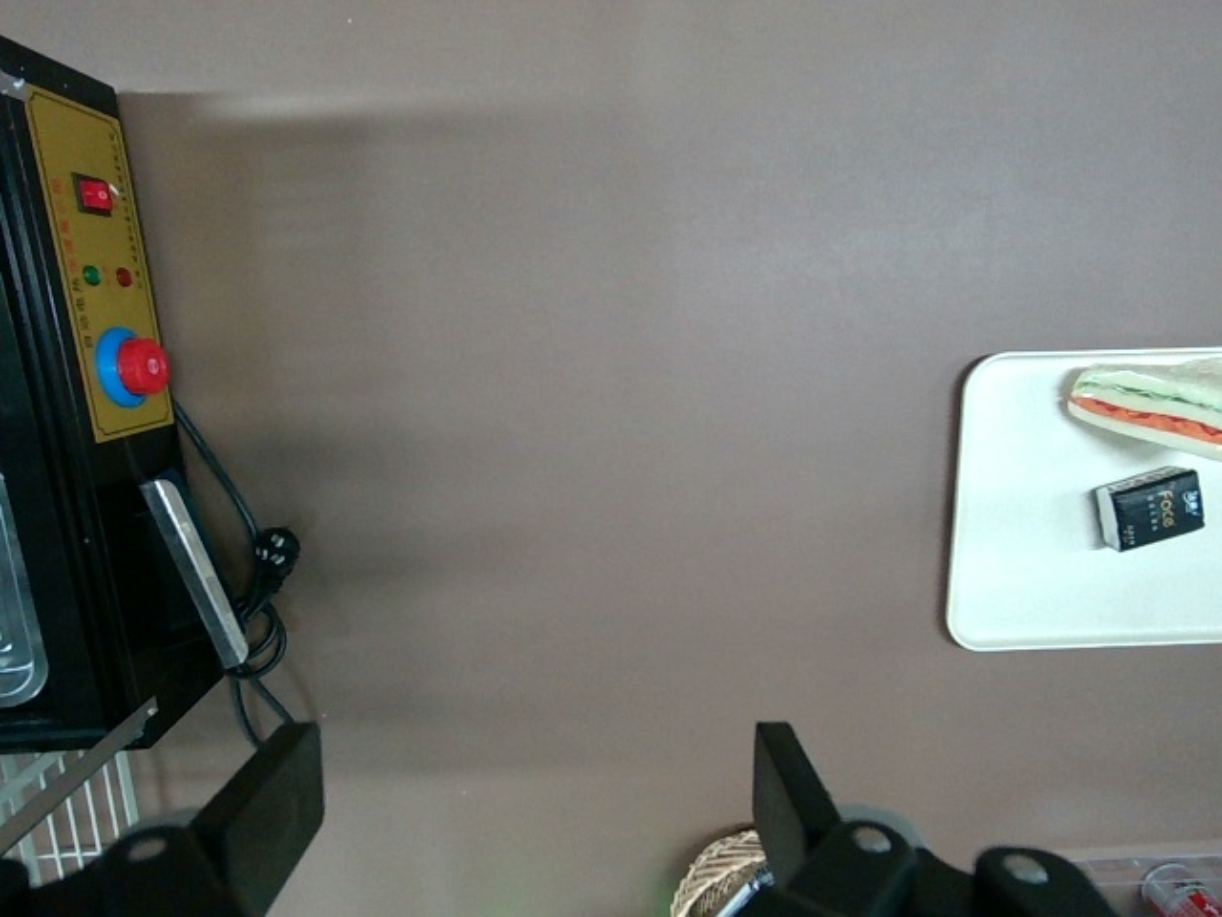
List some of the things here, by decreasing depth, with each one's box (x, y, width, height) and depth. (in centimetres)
white wire rack: [0, 699, 157, 186]; 63.2 cm
white tray: [947, 350, 275, 301]; 60.9 cm
sandwich: [1067, 357, 155, 103]; 51.2 cm

